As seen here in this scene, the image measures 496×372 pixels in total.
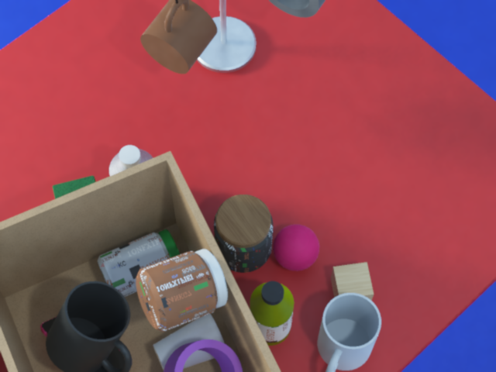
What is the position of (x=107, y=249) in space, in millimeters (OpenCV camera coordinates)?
(-212, 95, 1508)

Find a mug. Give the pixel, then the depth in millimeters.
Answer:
[179, 35], 1430 millimeters

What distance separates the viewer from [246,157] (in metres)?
1.594

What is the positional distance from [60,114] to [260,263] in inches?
16.49

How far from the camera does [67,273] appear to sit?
4.946 ft

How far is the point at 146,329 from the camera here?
147.1 centimetres

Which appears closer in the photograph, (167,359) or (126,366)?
(126,366)

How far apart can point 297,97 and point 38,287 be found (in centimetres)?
51.4

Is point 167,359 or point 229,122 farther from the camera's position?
point 229,122

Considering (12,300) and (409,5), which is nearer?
(12,300)

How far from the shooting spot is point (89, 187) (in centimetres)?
132.9

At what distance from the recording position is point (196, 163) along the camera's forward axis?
1590mm

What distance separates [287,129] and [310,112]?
50 mm

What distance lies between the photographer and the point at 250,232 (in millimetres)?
1420

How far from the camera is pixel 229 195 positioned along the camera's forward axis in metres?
1.566

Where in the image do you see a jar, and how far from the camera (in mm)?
[181,289], 1249 mm

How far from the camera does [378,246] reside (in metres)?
1.530

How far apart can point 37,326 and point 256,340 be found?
15.53 inches

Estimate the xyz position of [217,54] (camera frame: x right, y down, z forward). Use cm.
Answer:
(-5.1, -21.8, 166.0)
